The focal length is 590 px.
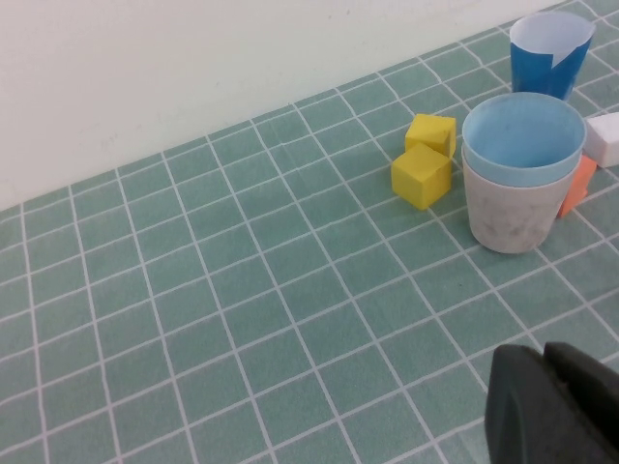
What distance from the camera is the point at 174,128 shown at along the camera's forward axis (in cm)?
60.6

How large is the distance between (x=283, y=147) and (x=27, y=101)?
0.774ft

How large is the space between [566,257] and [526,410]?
15.41 inches

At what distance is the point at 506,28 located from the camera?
26.09 inches

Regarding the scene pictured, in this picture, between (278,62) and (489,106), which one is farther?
(278,62)

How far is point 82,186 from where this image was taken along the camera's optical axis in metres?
0.60

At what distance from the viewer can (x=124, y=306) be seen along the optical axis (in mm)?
484

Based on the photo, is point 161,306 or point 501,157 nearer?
point 501,157

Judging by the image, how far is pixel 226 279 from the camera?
486 millimetres

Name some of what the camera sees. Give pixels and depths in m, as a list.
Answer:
- pink-white cup (508, 217): 0.406 m
- dark blue paper cup (550, 49): 0.425 m
- light blue cup (522, 133): 0.426 m

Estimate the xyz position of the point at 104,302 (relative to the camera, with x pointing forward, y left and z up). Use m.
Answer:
(0.491, 0.171, -0.053)

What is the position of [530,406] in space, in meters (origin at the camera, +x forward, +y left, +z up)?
(0.089, -0.033, -0.025)

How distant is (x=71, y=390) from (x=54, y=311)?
3.22 inches

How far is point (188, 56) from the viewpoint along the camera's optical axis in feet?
1.84

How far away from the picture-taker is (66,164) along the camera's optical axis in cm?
58.8

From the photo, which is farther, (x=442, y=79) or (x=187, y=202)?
(x=442, y=79)

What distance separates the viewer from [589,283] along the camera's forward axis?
1.402 ft

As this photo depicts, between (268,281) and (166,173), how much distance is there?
0.19 m
